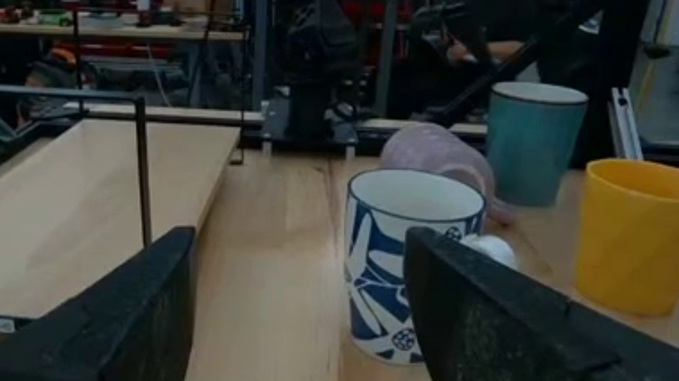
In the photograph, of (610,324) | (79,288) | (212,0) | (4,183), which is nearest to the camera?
(610,324)

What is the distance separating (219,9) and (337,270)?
2971mm

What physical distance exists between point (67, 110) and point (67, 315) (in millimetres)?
821

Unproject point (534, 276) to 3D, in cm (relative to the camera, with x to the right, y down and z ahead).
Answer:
(16.0, 7.1, 51.5)

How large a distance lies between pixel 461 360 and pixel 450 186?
311 mm

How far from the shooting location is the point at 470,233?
13.64 inches

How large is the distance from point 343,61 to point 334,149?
0.375 ft

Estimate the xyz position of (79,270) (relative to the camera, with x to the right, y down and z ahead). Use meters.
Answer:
(-0.170, 0.053, 0.364)

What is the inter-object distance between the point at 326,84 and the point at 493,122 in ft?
0.685

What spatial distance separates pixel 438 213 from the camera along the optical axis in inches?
14.00

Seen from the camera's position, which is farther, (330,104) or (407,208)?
(330,104)

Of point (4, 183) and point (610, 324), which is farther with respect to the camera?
point (4, 183)

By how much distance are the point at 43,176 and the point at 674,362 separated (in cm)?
53.2

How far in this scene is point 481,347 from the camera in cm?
8.4

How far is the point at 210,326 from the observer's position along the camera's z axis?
402mm

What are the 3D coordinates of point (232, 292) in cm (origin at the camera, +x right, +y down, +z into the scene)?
(-8.3, 7.8, 44.3)

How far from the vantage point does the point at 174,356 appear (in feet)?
0.280

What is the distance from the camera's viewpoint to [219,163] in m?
0.565

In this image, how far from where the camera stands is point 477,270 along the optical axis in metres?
0.090

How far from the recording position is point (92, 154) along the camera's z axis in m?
0.559

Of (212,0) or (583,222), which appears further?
(212,0)

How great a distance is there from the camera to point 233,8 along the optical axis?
9.695 ft

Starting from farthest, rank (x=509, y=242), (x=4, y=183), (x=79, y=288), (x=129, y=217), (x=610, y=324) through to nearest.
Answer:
(x=509, y=242)
(x=4, y=183)
(x=129, y=217)
(x=79, y=288)
(x=610, y=324)
